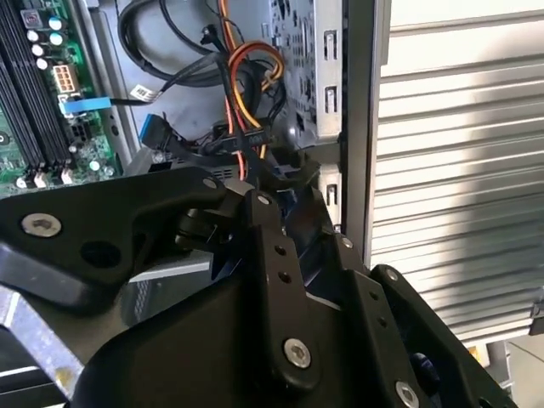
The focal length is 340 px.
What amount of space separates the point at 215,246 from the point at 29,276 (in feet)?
0.183

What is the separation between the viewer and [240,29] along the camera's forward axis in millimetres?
281

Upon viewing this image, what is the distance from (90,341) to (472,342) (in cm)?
62.0

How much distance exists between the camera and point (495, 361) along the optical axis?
2.168ft

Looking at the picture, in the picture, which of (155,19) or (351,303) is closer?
(351,303)

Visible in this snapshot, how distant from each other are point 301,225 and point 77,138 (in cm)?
23.6

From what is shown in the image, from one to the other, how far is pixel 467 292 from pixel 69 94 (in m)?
0.535

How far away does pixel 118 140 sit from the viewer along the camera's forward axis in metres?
0.299

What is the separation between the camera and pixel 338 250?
11.4 cm

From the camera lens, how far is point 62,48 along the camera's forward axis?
254 mm

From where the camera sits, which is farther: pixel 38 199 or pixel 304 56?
pixel 304 56

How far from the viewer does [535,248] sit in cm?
46.5

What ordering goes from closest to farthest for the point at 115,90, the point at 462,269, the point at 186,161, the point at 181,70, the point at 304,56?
1. the point at 304,56
2. the point at 186,161
3. the point at 181,70
4. the point at 115,90
5. the point at 462,269

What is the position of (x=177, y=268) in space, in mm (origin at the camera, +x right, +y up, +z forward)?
(-54, -37, 192)

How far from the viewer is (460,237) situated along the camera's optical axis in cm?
43.1

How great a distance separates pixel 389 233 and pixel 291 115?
224mm

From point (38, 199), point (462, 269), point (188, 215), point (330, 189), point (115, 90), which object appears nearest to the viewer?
point (38, 199)

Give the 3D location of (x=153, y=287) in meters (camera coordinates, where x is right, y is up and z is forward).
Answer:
(-0.093, -0.067, 0.265)

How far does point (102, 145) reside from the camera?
0.289 meters

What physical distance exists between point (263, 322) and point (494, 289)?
539mm

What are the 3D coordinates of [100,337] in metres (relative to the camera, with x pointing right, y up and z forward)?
(-0.033, -0.026, 0.064)

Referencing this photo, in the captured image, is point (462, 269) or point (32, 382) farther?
point (462, 269)

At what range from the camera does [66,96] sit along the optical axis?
0.860 ft
